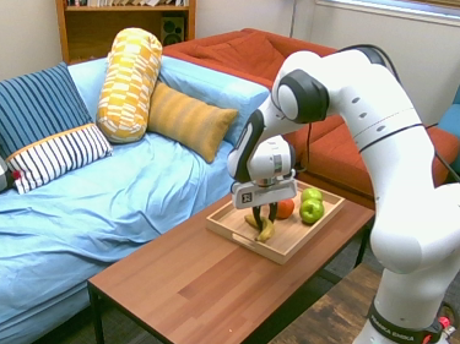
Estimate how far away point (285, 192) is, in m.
1.46
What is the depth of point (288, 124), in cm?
110.3
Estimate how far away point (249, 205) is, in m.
1.45
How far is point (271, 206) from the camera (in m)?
1.48
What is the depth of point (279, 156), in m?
1.27
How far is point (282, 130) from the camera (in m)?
1.12
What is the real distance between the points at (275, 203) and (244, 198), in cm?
10.9
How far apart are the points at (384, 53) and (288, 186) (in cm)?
58.8
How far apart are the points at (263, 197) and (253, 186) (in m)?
0.05
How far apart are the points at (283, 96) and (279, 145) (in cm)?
22.6
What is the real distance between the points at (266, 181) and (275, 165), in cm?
13.1
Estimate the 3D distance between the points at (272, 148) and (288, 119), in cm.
18.6
